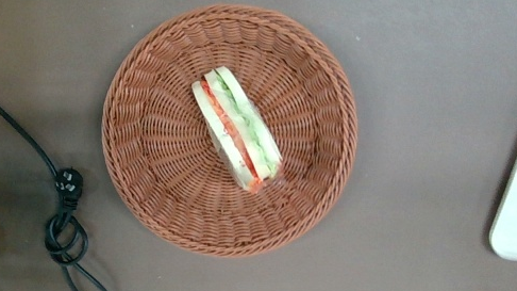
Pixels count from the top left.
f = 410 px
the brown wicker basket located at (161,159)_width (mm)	287
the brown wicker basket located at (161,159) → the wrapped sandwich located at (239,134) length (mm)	135
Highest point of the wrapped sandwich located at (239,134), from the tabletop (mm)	130
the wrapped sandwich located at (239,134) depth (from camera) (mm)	431
